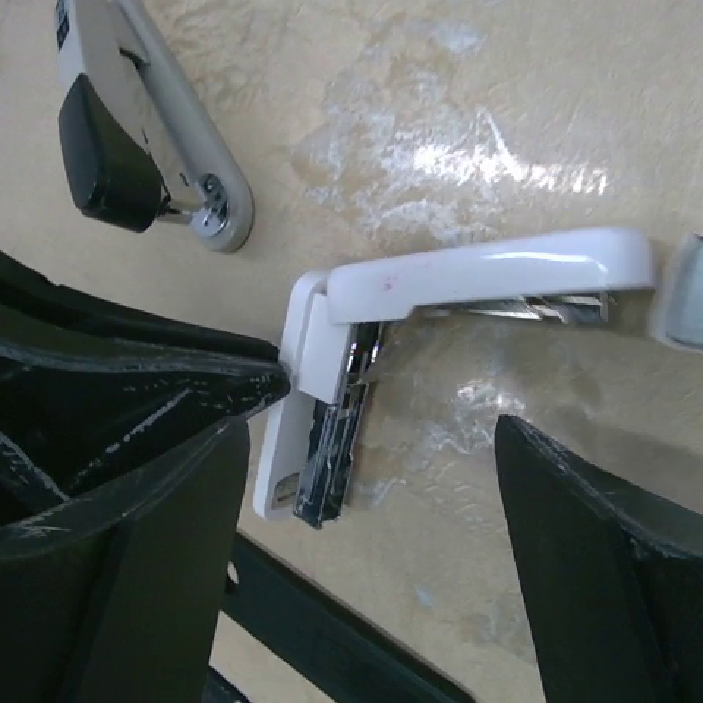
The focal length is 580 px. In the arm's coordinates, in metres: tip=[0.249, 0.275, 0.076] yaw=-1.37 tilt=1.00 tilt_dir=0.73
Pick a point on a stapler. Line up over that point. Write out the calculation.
Stapler: at (110, 40)
Where the gripper would land: (483, 403)
Error right in the image ≈ -0.165 m
Error up in the image ≈ 0.155 m
Image right, in the arm's axes = (cos(yaw), sin(yaw)) = (cos(-1.37), sin(-1.37)) = (0.199, -0.980)
Image up, in the arm's axes = (-sin(yaw), cos(yaw)) = (0.980, 0.199)
Move = error right × image right + error up × image up = -0.165 × (0.199, -0.980) + 0.155 × (0.980, 0.199) = (0.119, 0.193) m
Target = tip + move = (0.249, 0.275) + (0.119, 0.193) = (0.368, 0.468) m
Length of the move = √(0.119² + 0.193²) = 0.227 m
Lined up already (within 0.02 m)? 0.227 ≥ 0.02, so no
